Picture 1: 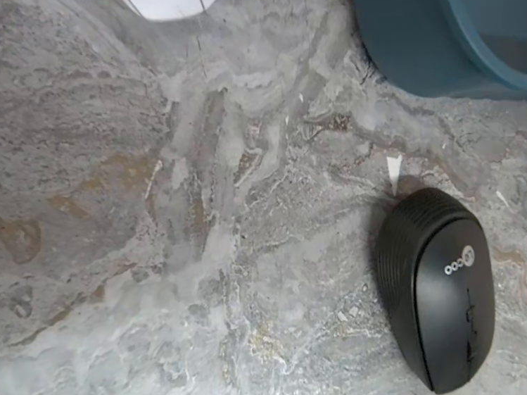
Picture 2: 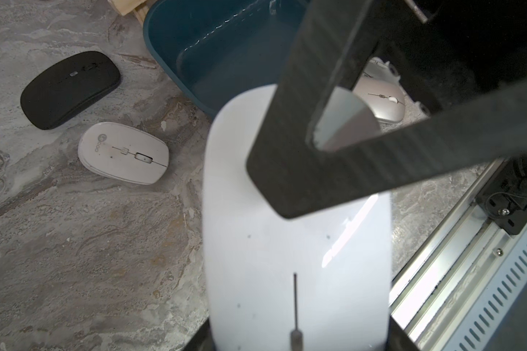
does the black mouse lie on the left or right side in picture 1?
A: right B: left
A

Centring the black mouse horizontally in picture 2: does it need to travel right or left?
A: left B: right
B

